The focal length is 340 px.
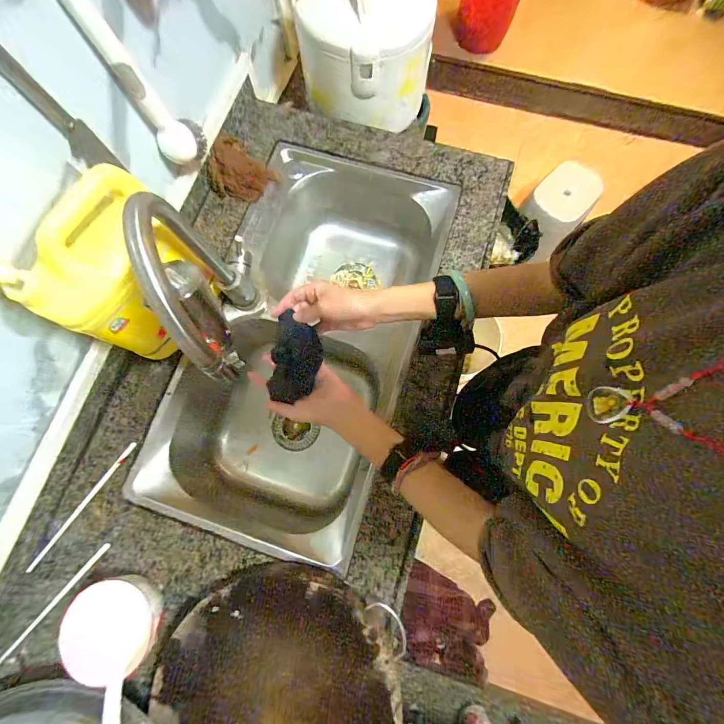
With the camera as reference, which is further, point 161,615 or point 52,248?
point 161,615

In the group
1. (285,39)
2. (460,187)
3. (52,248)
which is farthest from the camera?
(285,39)

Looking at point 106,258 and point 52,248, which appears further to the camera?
point 106,258

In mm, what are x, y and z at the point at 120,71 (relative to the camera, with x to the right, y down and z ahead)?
(-319, -383, 449)

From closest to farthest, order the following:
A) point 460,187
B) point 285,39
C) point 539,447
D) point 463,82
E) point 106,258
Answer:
1. point 539,447
2. point 106,258
3. point 460,187
4. point 285,39
5. point 463,82

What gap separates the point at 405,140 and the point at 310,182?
0.230 m

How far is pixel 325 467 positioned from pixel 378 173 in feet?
2.160

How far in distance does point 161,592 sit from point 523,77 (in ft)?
9.836

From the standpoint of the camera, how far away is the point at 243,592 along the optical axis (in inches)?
20.45

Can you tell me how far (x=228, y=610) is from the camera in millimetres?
504

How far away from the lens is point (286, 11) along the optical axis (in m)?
0.807

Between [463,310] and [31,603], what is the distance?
812 millimetres

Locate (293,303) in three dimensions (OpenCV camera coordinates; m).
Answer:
(-0.090, -0.077, 0.448)

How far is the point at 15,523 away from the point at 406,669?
2.057 feet

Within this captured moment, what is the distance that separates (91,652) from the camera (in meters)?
0.490

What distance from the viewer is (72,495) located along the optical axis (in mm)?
579

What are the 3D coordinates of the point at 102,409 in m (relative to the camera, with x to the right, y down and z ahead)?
(-0.453, 0.083, 0.596)

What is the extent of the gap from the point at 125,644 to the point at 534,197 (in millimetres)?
1808

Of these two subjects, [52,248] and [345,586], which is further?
[345,586]

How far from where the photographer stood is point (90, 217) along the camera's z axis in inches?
16.16

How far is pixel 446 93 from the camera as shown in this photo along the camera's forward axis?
2018 millimetres

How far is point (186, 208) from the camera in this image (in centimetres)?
65.6

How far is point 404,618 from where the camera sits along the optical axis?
0.517 meters
